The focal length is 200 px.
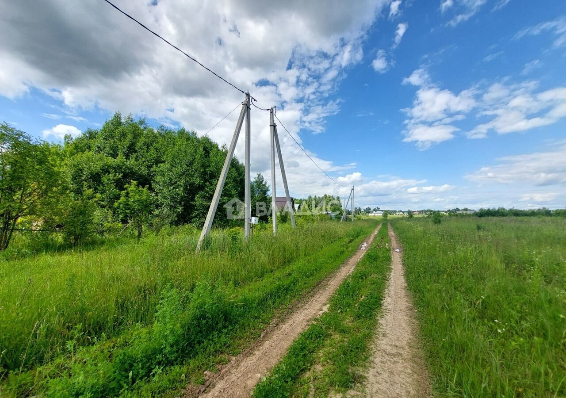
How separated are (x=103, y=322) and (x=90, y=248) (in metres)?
5.77

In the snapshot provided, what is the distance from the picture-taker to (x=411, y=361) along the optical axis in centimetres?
266

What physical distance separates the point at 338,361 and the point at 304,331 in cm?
79

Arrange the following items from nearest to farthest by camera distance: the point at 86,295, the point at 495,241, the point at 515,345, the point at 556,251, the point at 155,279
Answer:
1. the point at 515,345
2. the point at 86,295
3. the point at 155,279
4. the point at 556,251
5. the point at 495,241

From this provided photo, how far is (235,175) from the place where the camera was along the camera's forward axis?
20.2 meters

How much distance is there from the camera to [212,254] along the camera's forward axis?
639 cm

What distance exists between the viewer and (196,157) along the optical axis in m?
17.7

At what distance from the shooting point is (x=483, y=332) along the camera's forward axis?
293 centimetres

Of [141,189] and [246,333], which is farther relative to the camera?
[141,189]

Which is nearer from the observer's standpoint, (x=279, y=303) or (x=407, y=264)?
(x=279, y=303)

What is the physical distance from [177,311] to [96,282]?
80.2 inches

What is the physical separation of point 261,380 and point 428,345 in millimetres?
2489

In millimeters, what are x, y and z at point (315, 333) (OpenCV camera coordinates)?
(512, 2143, 3145)

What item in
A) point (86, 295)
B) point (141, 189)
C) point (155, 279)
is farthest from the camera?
point (141, 189)

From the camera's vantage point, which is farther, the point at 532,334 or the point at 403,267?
the point at 403,267

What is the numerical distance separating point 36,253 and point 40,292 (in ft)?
16.6

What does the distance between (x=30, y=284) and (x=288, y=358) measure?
4.72 m

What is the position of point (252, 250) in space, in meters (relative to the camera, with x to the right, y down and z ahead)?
(-1.10, 1.85, 7.06)

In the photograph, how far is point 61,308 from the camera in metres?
3.08

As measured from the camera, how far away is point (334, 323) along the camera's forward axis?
3.44 metres

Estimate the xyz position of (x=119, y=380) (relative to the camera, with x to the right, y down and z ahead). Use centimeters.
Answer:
(-186, 206, 223)

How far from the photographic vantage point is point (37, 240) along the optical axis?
685 centimetres

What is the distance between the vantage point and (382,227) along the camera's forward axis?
27016 millimetres
